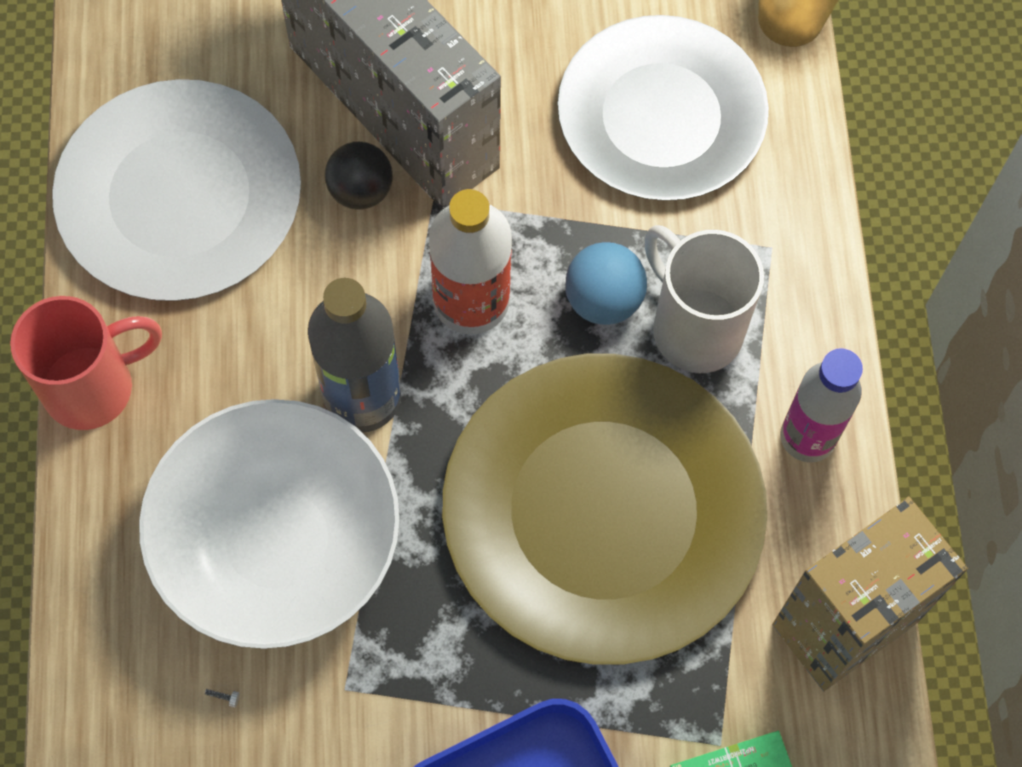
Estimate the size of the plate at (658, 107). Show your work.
Physical size ~ 17.8 cm
Opposite edges: (559, 107), (767, 107)
Apparent size = 767 - 559 = 208 px
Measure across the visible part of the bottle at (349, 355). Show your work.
Physical size ~ 6.0 cm
Opposite edges: (314, 364), (394, 345)
Apparent size = sqrt((394 - 314)**2 + (364 - 345)**2) = 82 px
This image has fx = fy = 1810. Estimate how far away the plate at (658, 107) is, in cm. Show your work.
Distance = focal length * physical size / apparent size = 1810 * 17.8 / 208 = 154.9 cm
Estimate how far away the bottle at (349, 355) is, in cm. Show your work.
Distance = focal length * physical size / apparent size = 1810 * 6.0 / 82 = 132.4 cm
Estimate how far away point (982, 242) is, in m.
2.130
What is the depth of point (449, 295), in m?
1.422
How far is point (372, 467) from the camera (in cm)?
140.1
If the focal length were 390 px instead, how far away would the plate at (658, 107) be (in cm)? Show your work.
Distance = focal length * physical size / apparent size = 390 * 17.8 / 208 = 33.4 cm
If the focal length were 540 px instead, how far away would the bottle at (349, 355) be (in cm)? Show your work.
Distance = focal length * physical size / apparent size = 540 * 6.0 / 82 = 39.5 cm
